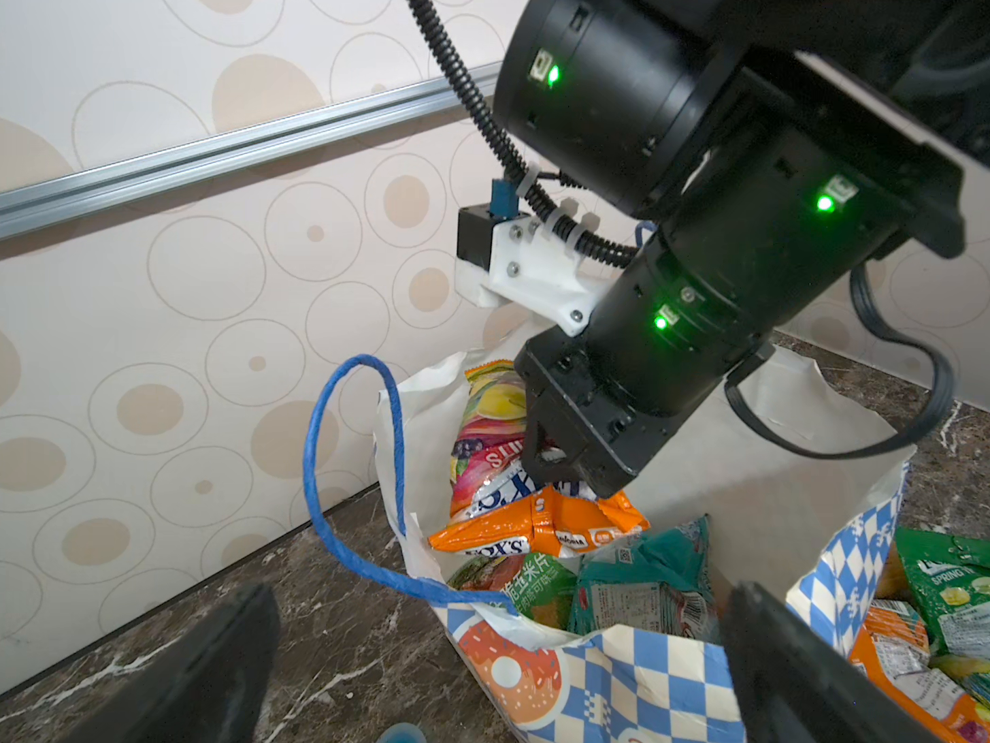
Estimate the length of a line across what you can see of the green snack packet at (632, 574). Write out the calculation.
Real size ≈ 10.7 cm
Opposite edges: (580, 571), (709, 579)
Apparent size = √((709 − 580)² + (579 − 571)²) = 129 px
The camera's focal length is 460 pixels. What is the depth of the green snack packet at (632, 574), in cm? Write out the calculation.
Depth = focal length × real size / apparent size = 460 × 10.7 / 129 = 38.2 cm
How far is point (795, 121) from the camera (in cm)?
12.6
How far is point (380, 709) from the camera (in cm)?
40.7
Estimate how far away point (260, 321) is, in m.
0.52
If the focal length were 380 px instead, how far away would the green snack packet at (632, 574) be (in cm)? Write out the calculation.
Depth = focal length × real size / apparent size = 380 × 10.7 / 129 = 31.5 cm
